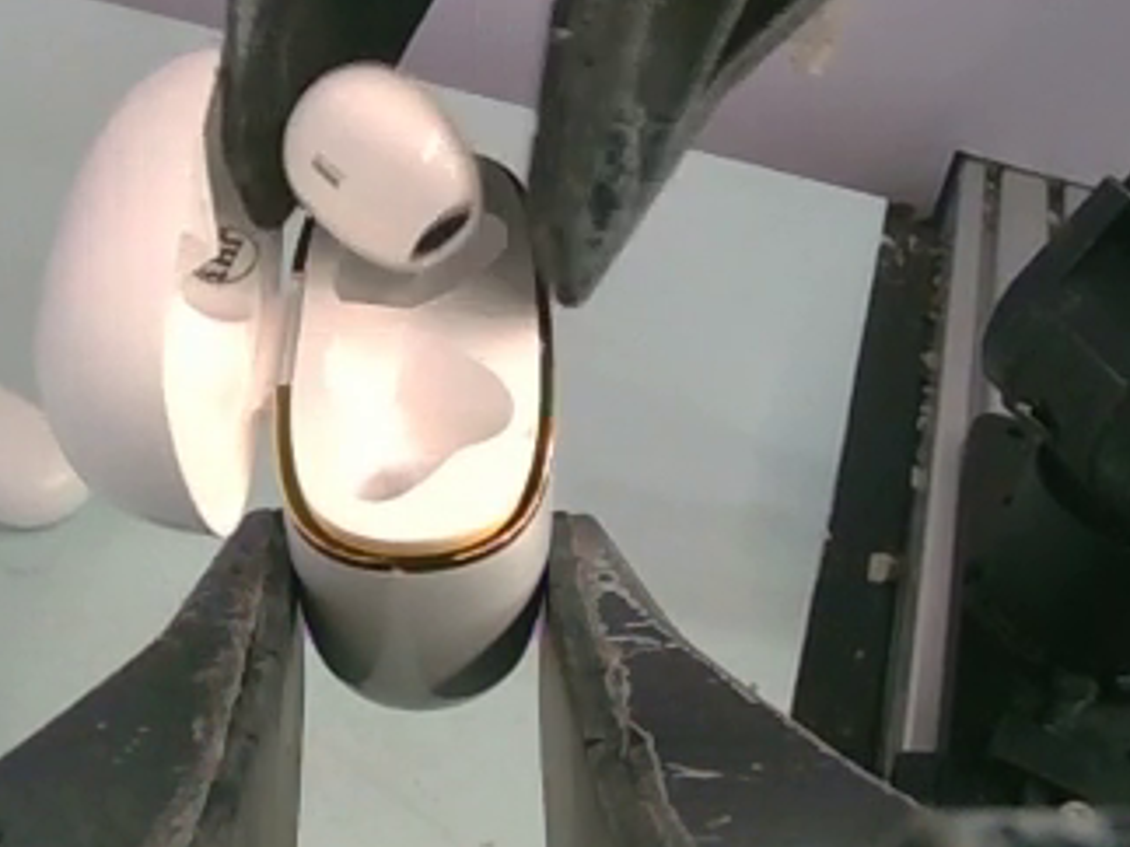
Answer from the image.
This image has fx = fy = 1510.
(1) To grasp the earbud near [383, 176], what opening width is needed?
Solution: Just about 0.6 inches.
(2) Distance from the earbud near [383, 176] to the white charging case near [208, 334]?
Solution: Looks like 0.9 inches.
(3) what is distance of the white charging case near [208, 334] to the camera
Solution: Estimated at 4.6 inches.
